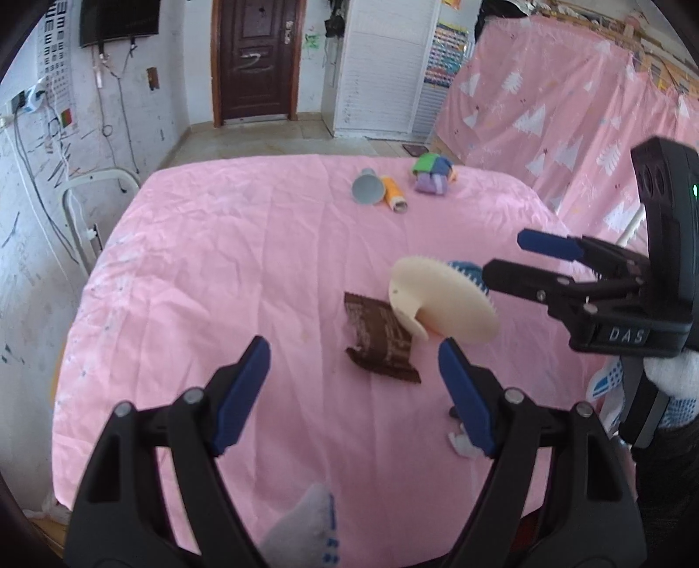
Guess how far the spot at x=224, y=255 is from the lens. Use mm. Answer: approximately 192mm
For this image, is the spot at x=434, y=316 less than 220mm away from the camera? True or false? Answer: true
How far away from the viewer does the spot at x=307, y=378 sit? Use mm. Answer: approximately 140mm
Looking at this photo, what's the depth of the spot at x=423, y=432? Use mm. Answer: approximately 126mm
which one closer to camera, the spot at x=373, y=136 or the spot at x=222, y=395? Answer: the spot at x=222, y=395
